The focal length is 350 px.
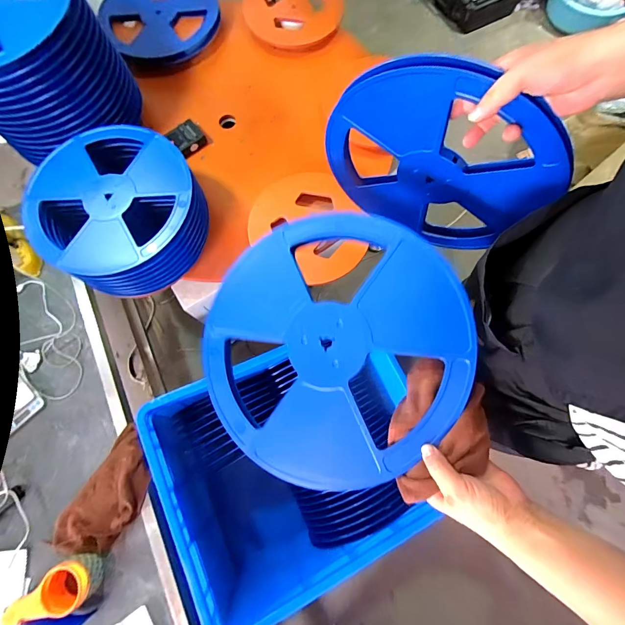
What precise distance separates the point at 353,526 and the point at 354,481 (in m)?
0.508

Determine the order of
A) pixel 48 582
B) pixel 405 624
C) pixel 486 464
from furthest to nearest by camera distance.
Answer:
pixel 405 624, pixel 48 582, pixel 486 464

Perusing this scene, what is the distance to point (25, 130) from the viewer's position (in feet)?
2.454

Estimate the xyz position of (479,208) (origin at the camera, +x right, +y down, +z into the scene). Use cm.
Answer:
(23.5, -14.6, 48.6)

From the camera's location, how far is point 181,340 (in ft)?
4.160

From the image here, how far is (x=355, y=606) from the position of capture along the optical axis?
1.053 meters

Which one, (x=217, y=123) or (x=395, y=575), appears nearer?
(x=217, y=123)

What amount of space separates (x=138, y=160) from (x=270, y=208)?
0.914 feet

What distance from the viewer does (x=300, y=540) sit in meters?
0.896

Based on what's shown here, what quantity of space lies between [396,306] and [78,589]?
781 millimetres

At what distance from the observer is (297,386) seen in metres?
0.418

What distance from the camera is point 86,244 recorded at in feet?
2.138

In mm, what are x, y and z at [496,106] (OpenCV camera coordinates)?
(180, -201, 337)

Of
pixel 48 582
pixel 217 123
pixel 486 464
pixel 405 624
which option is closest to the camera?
pixel 486 464

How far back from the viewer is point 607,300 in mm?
201

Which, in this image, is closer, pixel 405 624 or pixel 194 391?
pixel 194 391

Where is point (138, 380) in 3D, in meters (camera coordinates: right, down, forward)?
(-0.606, 0.237, 1.206)

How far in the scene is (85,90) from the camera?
760mm

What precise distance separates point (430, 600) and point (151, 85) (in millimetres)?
1763

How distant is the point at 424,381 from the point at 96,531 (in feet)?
2.383

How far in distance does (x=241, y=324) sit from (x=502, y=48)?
208.3 centimetres

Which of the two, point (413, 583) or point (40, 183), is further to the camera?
point (413, 583)

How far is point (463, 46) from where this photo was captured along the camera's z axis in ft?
5.400
